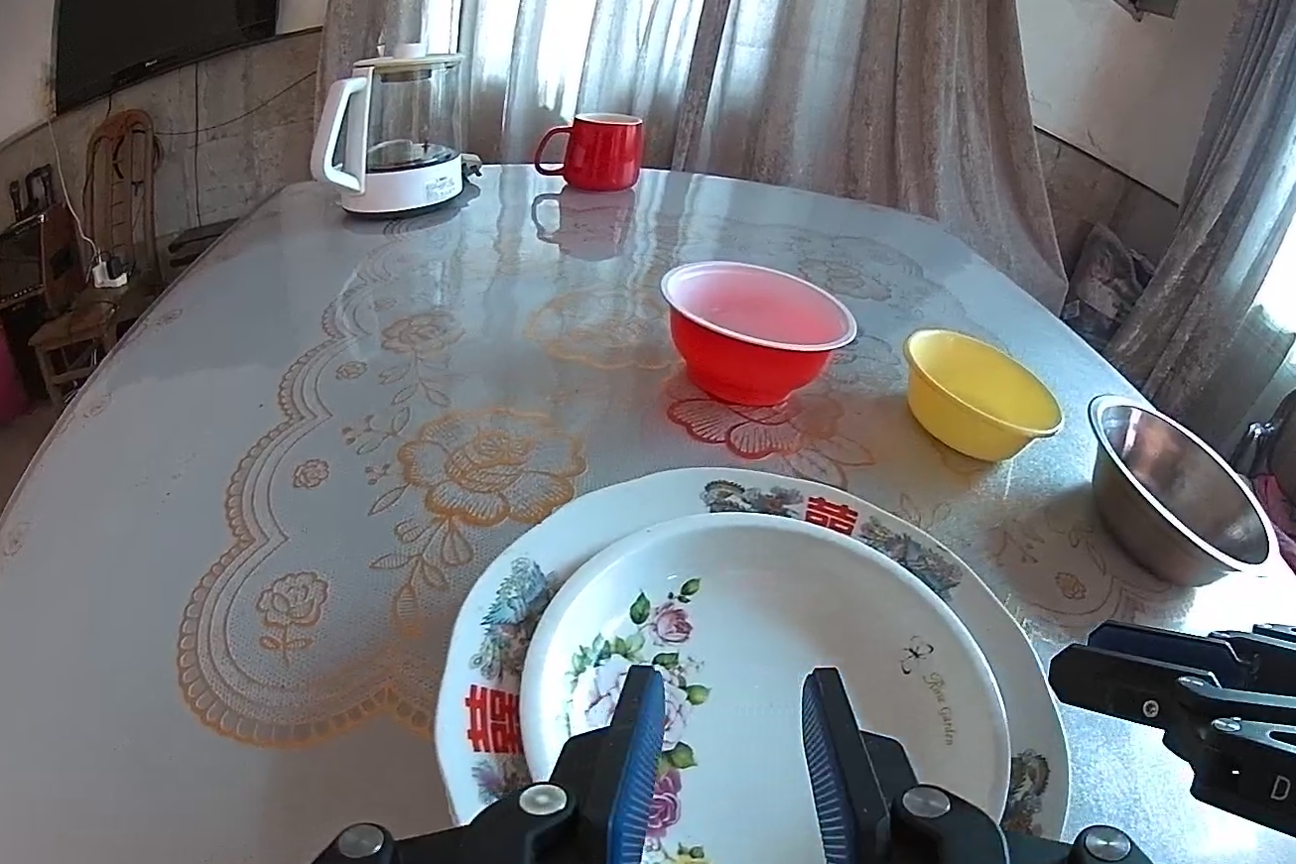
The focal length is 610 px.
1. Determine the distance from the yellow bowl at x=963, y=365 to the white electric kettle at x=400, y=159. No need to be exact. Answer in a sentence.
Measured in 3D, the distance from the yellow bowl at x=963, y=365 to the white electric kettle at x=400, y=159 is 21 inches.
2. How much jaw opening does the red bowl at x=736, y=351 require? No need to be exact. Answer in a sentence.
The breadth of the red bowl at x=736, y=351 is about 3 inches.
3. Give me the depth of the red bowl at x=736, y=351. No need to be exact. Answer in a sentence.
The red bowl at x=736, y=351 has a depth from the camera of 12 inches.
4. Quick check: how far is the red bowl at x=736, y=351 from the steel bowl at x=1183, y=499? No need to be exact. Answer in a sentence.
The estimated distance from the steel bowl at x=1183, y=499 to the red bowl at x=736, y=351 is 14 inches.
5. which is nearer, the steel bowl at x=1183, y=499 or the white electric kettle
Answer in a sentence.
Between the steel bowl at x=1183, y=499 and the white electric kettle, the one more in the foreground is the steel bowl.
